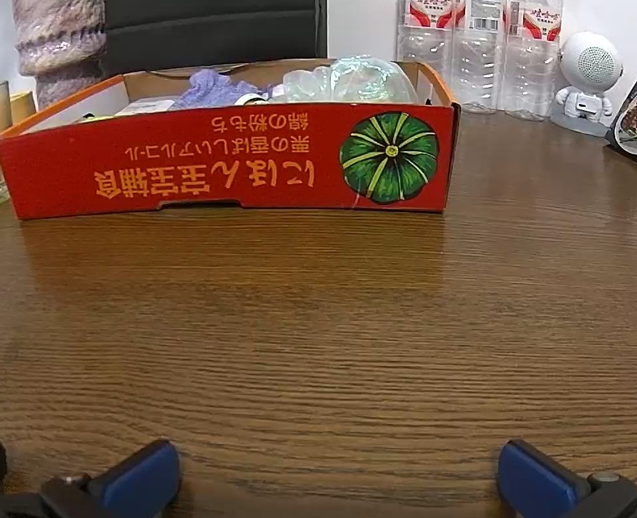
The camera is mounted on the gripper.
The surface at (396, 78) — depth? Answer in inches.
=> 14 inches.
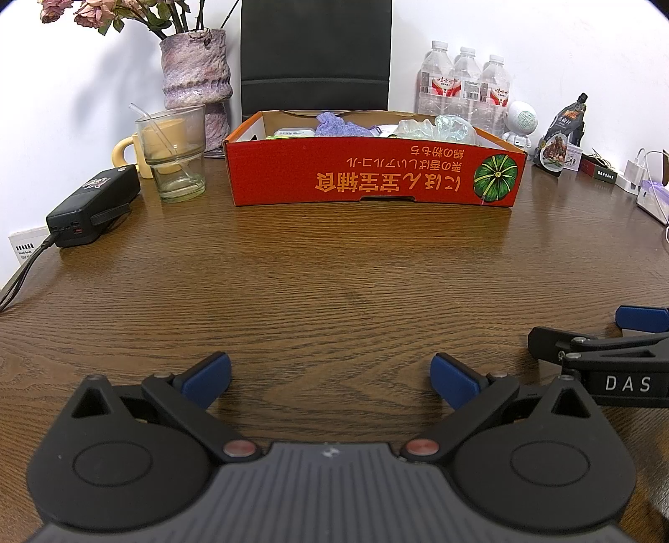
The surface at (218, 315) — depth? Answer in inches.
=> 7 inches.
